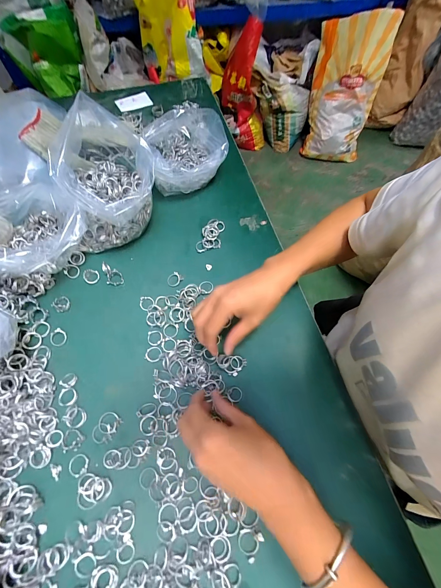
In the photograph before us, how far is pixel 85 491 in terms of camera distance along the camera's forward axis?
0.887ft

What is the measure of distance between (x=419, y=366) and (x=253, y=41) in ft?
5.25

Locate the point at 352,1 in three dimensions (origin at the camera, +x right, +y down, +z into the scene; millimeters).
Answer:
(703, -1556, 1351)

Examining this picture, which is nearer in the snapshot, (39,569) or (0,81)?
(39,569)

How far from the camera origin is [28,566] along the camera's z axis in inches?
9.71

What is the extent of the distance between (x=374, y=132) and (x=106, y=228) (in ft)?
7.09

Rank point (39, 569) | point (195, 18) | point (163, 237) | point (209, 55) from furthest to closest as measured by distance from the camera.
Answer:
point (209, 55)
point (195, 18)
point (163, 237)
point (39, 569)

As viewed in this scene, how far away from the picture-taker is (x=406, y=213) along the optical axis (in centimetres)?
24.0

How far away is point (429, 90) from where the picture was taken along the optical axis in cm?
150.1

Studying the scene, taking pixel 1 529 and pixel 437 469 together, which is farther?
pixel 1 529

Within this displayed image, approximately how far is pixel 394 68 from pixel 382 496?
7.005 feet

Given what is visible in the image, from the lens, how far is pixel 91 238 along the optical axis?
39.5 cm

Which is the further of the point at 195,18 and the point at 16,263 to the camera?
the point at 195,18

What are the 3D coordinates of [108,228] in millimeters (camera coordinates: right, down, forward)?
(-170, -99, 385)

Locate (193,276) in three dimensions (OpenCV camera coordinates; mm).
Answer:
(-41, -27, 392)

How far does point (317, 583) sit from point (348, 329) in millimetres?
302

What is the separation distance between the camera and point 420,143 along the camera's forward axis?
5.463ft

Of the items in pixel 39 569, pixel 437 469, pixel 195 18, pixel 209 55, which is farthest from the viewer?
pixel 209 55

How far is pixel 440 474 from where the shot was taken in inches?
7.11

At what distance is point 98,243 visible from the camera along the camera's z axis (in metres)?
0.40

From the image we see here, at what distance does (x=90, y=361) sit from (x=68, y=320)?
70 mm

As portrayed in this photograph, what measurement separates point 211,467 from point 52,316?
29.6 cm

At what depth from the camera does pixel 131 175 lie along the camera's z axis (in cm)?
40.6
